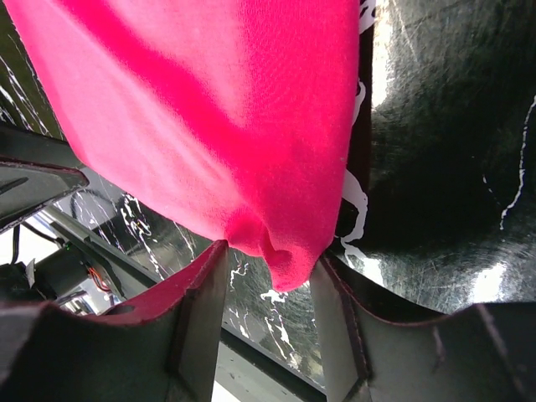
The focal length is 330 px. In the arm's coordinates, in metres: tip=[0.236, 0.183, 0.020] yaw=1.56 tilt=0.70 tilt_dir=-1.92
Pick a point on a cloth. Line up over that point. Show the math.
Cloth: at (211, 108)
Spot straight below the gripper: (267, 247)
Error right in the image ≈ -0.026 m
Error up in the image ≈ 0.060 m
Image right, in the arm's axes = (cos(yaw), sin(yaw)) = (cos(1.56), sin(1.56)) = (0.011, 1.000)
Image up, in the arm's axes = (-sin(yaw), cos(yaw)) = (-1.000, 0.011)
Move = error right × image right + error up × image up = -0.026 × (0.011, 1.000) + 0.060 × (-1.000, 0.011) = (-0.060, -0.025) m
Goal = tip + move = (0.236, 0.183) + (-0.060, -0.025) = (0.176, 0.158) m
Length of the move = √((-0.060)² + (-0.025)²) = 0.065 m
Lined up already (within 0.02 m)? 0.065 ≥ 0.02, so no
